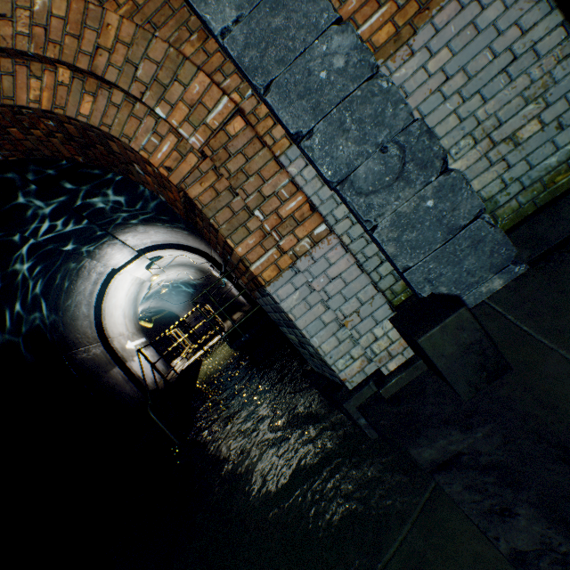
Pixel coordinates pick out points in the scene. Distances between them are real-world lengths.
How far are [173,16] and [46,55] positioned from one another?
88cm

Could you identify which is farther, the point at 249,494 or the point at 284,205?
the point at 249,494

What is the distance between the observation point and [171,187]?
2279 mm

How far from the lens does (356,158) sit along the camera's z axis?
1.88 metres

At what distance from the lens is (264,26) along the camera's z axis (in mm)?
1784

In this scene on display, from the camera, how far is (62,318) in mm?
7031

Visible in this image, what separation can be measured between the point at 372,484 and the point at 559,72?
9.68 ft

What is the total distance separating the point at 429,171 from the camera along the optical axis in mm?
1858

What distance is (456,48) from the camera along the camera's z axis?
6.09 feet

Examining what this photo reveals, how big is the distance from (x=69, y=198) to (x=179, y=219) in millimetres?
2311

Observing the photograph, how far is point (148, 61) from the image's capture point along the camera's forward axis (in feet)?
6.18

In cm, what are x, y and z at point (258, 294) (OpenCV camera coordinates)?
(-25, 9, 271)

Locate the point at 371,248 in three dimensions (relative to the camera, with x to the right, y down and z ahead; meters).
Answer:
(0.66, -0.27, 2.16)

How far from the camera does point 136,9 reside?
1.98 metres

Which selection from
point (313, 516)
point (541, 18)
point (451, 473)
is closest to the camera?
point (451, 473)

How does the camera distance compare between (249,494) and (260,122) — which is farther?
(249,494)

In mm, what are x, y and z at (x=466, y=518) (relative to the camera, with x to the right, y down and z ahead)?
(900, 1161, 1415)

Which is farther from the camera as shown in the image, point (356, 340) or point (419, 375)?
point (356, 340)

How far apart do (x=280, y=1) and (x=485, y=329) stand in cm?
243

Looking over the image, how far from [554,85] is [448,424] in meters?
2.22

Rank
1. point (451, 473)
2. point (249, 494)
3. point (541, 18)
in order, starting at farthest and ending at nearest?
point (249, 494), point (541, 18), point (451, 473)

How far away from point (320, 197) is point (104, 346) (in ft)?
30.3

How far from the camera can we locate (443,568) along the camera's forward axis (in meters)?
1.35
